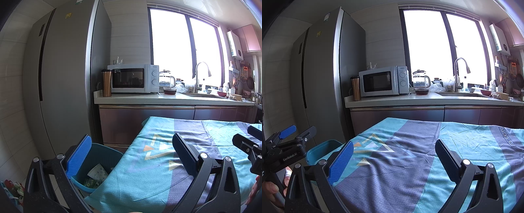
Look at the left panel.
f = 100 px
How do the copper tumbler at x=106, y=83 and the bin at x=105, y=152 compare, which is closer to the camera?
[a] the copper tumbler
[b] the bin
[b]
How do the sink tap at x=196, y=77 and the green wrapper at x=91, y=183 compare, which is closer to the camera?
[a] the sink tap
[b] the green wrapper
[b]
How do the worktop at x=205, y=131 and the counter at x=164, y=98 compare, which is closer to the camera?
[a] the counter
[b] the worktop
[b]
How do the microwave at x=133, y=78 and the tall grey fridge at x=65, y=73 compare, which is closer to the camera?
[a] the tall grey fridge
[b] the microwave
[a]
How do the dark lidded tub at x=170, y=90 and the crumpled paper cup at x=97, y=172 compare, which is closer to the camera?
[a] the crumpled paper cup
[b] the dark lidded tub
[a]
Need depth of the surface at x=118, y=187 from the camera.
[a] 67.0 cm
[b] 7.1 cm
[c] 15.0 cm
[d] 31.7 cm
[c]
